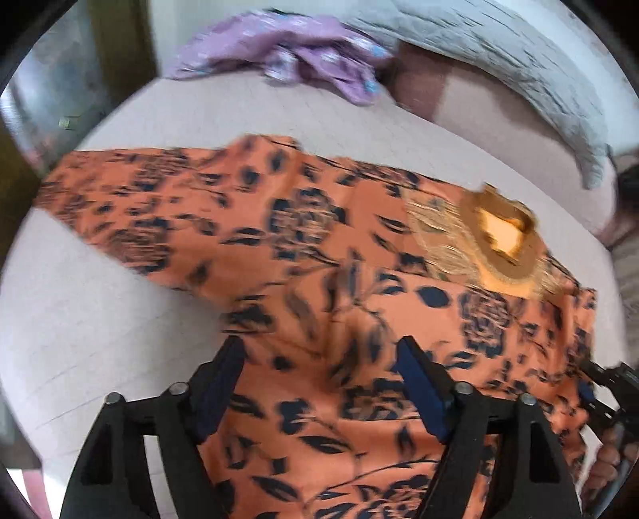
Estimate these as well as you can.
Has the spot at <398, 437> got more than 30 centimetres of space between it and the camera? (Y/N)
N.
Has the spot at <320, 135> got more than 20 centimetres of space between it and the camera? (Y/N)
Y.
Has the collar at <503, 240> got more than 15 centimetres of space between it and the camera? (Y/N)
Y.
